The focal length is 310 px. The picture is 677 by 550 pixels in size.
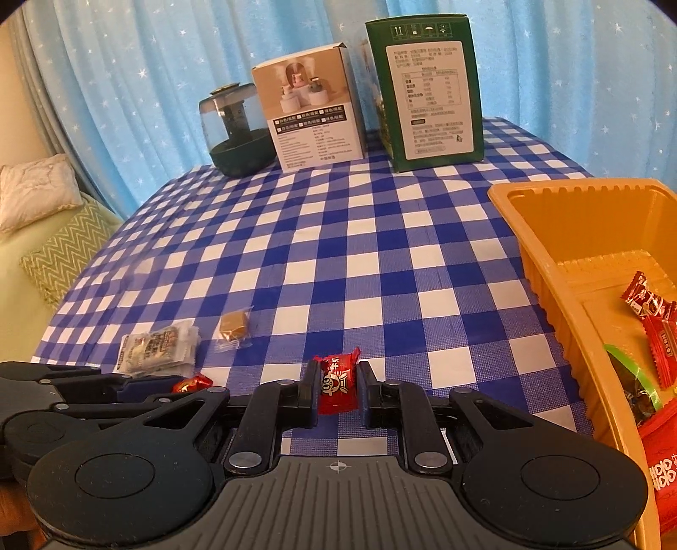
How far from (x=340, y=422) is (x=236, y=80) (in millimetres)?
817

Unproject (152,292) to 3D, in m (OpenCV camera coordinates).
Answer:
(-0.210, 0.000, 0.317)

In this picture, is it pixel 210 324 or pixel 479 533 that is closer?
pixel 479 533

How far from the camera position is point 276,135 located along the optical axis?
1.439ft

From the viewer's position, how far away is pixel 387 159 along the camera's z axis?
425 millimetres

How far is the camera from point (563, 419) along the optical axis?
0.446 feet

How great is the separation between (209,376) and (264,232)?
0.181 metres

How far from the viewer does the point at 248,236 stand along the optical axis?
1.141ft

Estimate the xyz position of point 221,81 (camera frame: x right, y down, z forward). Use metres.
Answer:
(-0.305, -0.555, 0.658)

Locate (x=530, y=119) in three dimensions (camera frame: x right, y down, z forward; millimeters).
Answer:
(448, -400, 553)

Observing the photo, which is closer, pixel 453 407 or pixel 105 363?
pixel 453 407

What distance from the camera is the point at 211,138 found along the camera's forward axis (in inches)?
19.34

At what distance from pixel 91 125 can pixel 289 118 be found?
43.34 inches

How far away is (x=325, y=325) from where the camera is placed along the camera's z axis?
230 mm

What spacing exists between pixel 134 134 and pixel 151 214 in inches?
26.81

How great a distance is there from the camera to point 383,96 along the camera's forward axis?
31.8 cm

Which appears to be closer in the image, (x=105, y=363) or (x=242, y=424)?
(x=242, y=424)

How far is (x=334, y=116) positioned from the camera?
40.8cm

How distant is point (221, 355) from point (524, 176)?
1.238ft

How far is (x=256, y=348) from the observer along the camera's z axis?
0.229 metres

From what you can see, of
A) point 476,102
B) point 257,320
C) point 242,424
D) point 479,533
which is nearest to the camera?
point 479,533

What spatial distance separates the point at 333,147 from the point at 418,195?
0.184 meters

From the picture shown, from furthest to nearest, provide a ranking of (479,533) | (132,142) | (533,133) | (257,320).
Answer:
1. (132,142)
2. (533,133)
3. (257,320)
4. (479,533)
